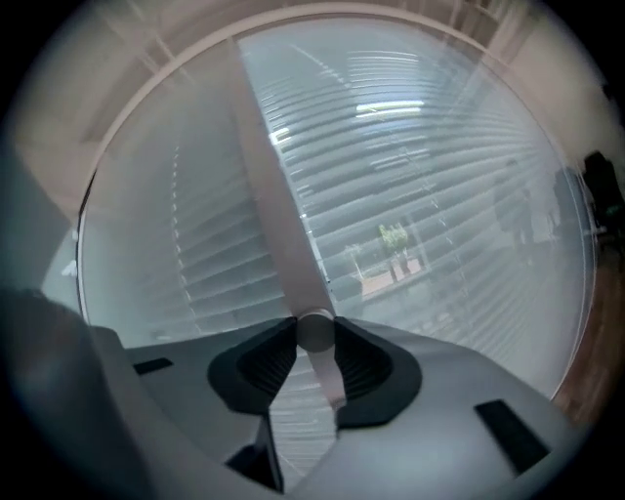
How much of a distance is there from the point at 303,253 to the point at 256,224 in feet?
0.241

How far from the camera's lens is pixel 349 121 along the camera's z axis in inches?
6.20

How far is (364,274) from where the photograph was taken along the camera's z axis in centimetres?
13.9

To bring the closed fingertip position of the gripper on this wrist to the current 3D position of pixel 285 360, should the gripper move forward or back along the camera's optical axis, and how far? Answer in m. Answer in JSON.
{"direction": "back", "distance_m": 0.020}

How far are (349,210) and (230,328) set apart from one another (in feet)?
0.612

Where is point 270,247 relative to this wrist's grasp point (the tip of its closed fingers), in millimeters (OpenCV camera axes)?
(-27, -54, 9)

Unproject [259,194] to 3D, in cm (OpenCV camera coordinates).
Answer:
(-4.8, -4.7, 12.2)

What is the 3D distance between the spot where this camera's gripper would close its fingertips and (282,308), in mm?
44

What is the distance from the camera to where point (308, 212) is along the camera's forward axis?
14.9 centimetres

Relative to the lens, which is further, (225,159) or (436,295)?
(225,159)

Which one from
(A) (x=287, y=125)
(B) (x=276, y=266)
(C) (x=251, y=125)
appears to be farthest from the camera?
(A) (x=287, y=125)

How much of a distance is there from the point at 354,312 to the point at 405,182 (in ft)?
0.503

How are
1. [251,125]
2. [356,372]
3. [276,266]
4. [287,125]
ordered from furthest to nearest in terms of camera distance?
[287,125], [251,125], [276,266], [356,372]

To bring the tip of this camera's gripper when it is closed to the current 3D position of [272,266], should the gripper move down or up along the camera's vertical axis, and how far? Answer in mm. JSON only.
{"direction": "up", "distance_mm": 35}

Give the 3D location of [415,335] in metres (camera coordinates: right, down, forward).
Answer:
(0.111, 0.095, 0.128)

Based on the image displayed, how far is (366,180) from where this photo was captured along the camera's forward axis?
0.147 metres

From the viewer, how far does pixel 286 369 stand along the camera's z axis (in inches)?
3.34

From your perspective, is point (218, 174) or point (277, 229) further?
point (218, 174)

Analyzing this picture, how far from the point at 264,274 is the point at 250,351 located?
0.094m

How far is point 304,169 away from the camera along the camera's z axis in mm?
154

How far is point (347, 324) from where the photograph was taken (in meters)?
0.086

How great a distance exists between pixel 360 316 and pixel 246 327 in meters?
0.124

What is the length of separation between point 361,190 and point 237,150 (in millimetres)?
170

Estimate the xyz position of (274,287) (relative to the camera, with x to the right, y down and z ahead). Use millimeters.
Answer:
(-39, 40, 144)

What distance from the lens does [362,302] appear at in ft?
0.447

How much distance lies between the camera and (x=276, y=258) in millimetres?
114

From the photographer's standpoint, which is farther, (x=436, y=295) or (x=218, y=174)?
(x=218, y=174)
